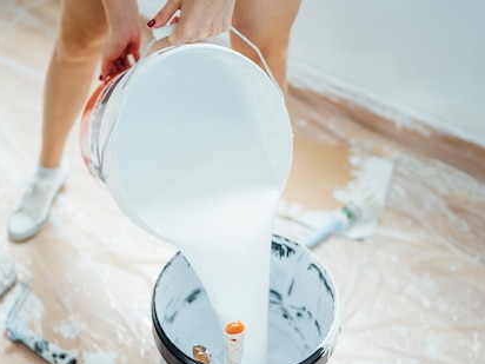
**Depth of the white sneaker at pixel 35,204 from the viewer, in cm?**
Roughly 240 centimeters

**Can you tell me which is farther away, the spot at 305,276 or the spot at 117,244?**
The spot at 117,244

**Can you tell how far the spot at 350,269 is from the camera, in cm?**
Roughly 231 centimeters

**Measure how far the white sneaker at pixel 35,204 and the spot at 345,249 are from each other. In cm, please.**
Roughly 63 centimeters

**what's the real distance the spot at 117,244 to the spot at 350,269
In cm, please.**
Roughly 47 centimeters

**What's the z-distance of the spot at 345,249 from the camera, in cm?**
Roughly 235 centimeters

